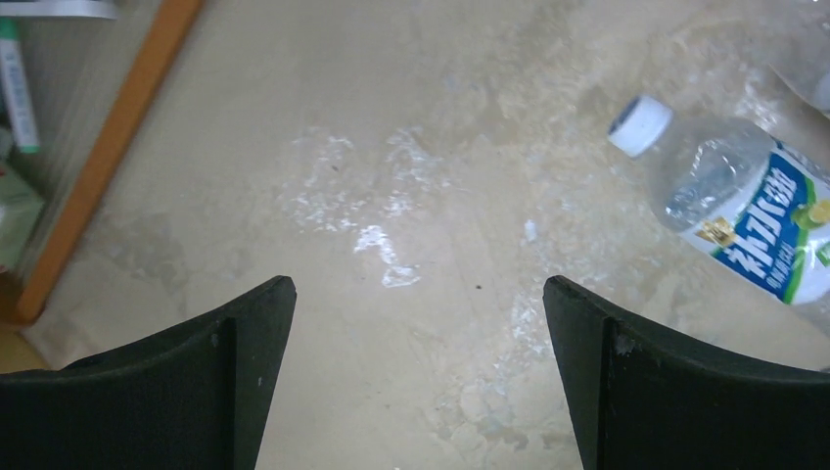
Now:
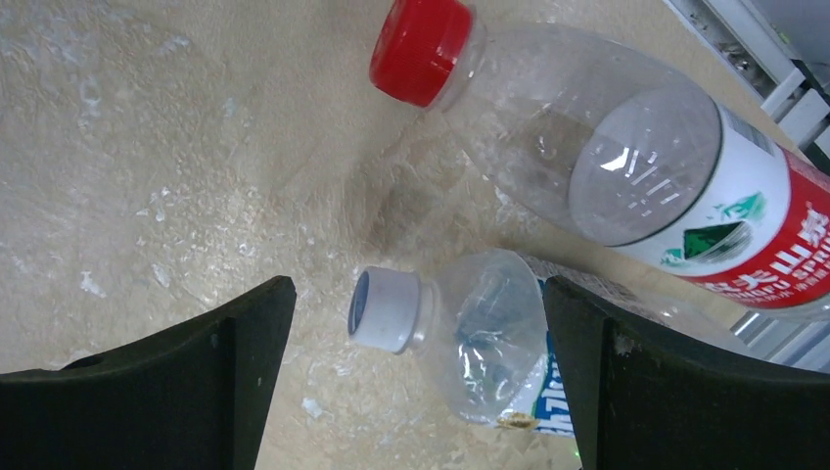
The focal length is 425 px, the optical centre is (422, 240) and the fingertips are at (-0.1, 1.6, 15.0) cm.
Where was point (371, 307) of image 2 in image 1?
[640, 108]
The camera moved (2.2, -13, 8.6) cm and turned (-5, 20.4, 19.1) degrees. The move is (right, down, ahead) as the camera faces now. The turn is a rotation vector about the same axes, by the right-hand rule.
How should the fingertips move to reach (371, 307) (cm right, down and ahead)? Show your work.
In image 1: (640, 108)
Lens distortion: small
Corrected for the turn = (640, 108) rotated by (5, -20.4, -19.1) degrees = (423, 43)
Parallax in y = 43 - 307 = -264 px
Pixels from centre = 43 - 240 = -197 px
Depth = (focal length × move down - pixels from centre × move ahead) / parallax = (425 × (-13) - (-197) × 8.6) / (-264) = (-5525 - (-1694.2)) / (-264) = -3830.8 / (-264) = 14.5 cm
Right of the camera = (x - centre x) × depth / focal length = (371 - 422) × 14.5 / 425 = -1.7 cm
Down from the camera = (y - centre y) × depth / focal length = (307 - 240) × 14.5 / 425 = 2.3 cm
From the fingertips = (right, down, depth) - fingertips = (-1.7, 2.3, 14.5) - (-0.1, 1.6, 15.0) = (-1.6, 0.7, -0.5) cm
Between the fingers? yes
